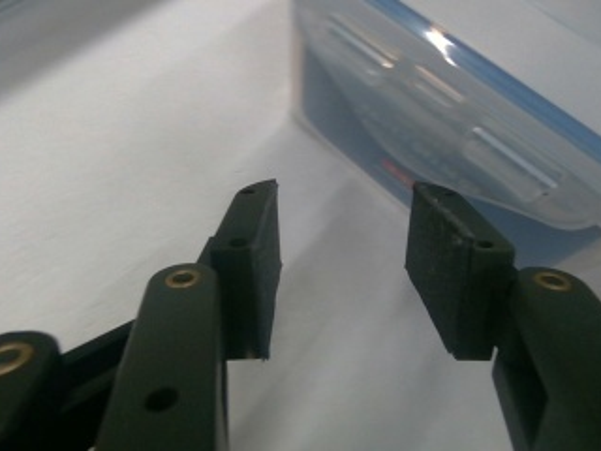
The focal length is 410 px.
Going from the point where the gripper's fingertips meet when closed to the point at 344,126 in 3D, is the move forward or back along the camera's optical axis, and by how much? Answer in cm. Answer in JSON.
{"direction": "forward", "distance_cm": 3.9}

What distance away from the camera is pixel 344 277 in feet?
0.430

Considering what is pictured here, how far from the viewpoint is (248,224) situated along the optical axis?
8.9cm

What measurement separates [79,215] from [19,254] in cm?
2.1

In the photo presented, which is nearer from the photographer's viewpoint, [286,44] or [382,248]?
[382,248]

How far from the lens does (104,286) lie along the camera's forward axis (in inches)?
4.95

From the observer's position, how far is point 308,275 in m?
0.131

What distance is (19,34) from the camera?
0.168 metres

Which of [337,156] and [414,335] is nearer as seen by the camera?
[414,335]

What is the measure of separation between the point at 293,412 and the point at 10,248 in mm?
101

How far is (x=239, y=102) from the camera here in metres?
0.160

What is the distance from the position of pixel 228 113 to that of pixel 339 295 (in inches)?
3.21

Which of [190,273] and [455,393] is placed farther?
[455,393]

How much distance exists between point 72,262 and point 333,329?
0.275ft

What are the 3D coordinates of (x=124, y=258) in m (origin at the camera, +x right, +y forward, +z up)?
(-0.055, 0.130, -0.010)

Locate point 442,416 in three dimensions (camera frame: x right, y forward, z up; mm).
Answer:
(41, 114, -54)

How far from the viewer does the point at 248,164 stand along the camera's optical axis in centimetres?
14.7

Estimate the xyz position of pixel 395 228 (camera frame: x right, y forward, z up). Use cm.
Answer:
(3.3, 14.0, -0.1)

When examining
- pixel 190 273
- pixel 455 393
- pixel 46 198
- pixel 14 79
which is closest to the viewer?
pixel 190 273

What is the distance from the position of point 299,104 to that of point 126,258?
86 millimetres

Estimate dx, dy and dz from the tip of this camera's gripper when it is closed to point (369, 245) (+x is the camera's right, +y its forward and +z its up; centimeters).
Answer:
(0.8, 2.4, 0.0)

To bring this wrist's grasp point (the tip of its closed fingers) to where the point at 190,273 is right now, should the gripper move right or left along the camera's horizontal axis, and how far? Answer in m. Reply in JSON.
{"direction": "left", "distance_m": 0.036}

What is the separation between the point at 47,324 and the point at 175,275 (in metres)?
0.068

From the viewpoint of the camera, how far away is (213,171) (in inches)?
5.72

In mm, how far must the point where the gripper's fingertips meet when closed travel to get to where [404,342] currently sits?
36

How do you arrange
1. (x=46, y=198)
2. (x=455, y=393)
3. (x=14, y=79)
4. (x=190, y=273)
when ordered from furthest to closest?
(x=14, y=79) > (x=46, y=198) > (x=455, y=393) > (x=190, y=273)

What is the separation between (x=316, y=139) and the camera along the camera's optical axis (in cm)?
15.3
